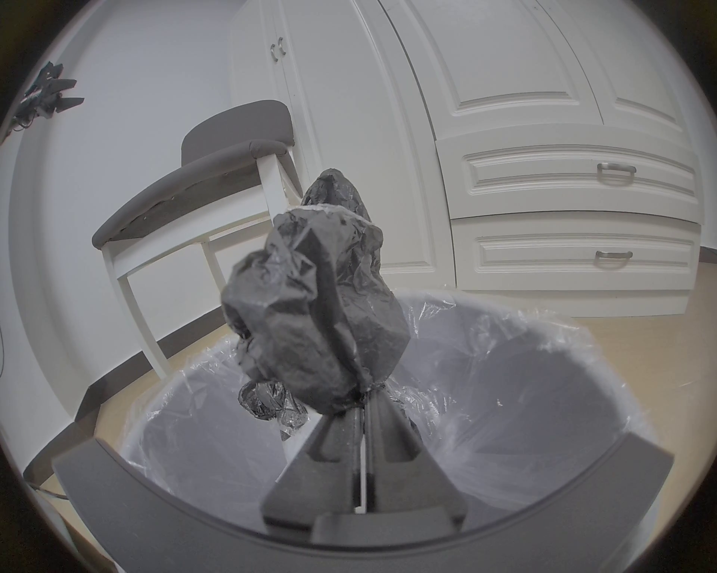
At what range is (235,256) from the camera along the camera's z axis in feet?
1.85

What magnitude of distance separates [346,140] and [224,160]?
1.327 feet

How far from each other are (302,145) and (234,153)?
18.60 inches

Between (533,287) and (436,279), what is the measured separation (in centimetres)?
24.7

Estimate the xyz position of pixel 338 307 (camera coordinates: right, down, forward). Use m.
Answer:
(-0.007, 0.007, 0.065)

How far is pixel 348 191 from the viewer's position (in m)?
0.09

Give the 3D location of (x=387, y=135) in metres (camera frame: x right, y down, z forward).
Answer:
(0.072, -0.374, 0.404)

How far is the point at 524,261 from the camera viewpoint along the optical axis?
36.0cm

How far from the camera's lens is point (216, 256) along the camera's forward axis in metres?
0.54

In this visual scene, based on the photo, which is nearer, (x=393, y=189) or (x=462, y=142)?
(x=462, y=142)

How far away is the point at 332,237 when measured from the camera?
0.219 feet

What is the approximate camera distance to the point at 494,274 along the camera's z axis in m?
0.41

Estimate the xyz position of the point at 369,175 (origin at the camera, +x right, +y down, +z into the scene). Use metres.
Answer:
(0.028, -0.298, 0.478)

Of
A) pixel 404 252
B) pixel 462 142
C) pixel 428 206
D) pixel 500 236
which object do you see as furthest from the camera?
pixel 404 252

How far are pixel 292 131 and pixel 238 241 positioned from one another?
388 millimetres

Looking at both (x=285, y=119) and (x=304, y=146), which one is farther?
(x=304, y=146)

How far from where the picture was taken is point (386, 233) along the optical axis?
52.5cm

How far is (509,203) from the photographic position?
12.68 inches

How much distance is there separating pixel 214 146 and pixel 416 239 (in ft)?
2.22

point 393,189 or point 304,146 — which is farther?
point 304,146

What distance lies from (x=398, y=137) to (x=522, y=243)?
1.244 feet

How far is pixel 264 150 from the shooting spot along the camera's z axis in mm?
190

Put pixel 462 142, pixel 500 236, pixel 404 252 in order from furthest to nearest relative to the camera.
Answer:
pixel 404 252
pixel 500 236
pixel 462 142
